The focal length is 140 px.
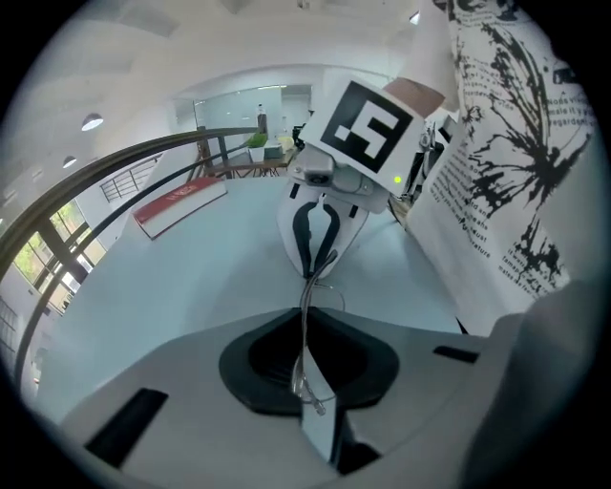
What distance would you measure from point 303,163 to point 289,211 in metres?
0.054

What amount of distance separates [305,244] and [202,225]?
0.272 m

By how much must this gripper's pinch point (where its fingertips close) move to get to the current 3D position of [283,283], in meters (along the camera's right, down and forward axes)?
(-0.038, 0.008, 0.086)

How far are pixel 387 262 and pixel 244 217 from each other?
1.023ft

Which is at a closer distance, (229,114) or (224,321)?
(224,321)

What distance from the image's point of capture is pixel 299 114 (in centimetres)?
365.5

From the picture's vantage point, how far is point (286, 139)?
1.273 metres

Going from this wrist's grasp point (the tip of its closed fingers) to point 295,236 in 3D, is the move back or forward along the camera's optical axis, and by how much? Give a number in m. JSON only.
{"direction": "forward", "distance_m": 0.054}

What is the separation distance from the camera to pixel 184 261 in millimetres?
218

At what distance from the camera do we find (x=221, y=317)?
15.3cm

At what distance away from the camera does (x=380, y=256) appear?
9.12 inches

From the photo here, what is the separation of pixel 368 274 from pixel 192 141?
1269 mm

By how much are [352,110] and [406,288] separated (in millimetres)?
229

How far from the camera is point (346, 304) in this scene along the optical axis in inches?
6.71

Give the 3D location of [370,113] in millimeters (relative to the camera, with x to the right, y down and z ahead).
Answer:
(50, -96, 82)

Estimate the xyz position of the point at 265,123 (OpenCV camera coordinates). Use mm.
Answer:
(-746, -2271, 2310)

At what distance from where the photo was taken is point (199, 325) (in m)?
0.141

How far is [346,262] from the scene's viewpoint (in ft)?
0.733

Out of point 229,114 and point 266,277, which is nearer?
point 266,277

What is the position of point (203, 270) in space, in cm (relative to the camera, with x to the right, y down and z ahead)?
(-16.4, 5.1, 20.5)

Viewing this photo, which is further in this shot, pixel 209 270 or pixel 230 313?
pixel 209 270

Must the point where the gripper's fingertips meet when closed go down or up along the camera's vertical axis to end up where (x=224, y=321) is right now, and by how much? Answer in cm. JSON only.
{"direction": "down", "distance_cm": 4.7}

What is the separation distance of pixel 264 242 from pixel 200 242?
0.459ft

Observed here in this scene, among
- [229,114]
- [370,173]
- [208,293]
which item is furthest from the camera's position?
[229,114]

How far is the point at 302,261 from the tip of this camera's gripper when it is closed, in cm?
6.9

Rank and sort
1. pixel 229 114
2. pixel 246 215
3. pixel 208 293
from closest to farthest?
1. pixel 208 293
2. pixel 246 215
3. pixel 229 114

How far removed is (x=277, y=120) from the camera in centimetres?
373.6
